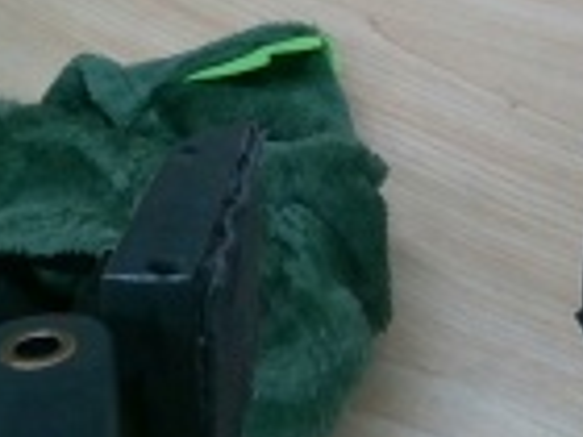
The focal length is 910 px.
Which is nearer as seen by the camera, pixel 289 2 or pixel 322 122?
pixel 322 122

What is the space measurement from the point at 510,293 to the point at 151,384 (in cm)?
15.8

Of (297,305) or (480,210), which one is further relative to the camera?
(480,210)

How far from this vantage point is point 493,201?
9.22 inches

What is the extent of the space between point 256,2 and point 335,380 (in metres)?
0.161

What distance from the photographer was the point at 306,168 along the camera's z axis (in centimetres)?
19.6

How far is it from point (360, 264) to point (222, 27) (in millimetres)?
135

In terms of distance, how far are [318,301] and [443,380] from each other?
51mm

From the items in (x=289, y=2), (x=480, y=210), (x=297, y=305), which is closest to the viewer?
(x=297, y=305)

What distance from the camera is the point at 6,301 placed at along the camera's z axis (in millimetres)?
198

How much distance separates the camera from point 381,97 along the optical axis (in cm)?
26.2

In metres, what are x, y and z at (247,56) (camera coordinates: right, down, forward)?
(-0.012, -0.045, 0.247)

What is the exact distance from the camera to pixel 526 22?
0.877 feet

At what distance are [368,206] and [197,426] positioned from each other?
0.122m

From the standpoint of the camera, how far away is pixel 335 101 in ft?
0.794

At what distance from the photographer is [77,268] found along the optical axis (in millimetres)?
192

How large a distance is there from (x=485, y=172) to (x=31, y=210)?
0.115 meters

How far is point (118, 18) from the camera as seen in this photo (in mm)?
306

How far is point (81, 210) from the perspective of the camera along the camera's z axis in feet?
0.648

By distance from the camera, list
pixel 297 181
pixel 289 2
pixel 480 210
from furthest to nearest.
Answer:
pixel 289 2 > pixel 480 210 > pixel 297 181

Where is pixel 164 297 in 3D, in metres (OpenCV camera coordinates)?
(-0.010, 0.006, 0.072)

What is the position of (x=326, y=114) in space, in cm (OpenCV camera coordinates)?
(1.0, -2.8, 23.8)
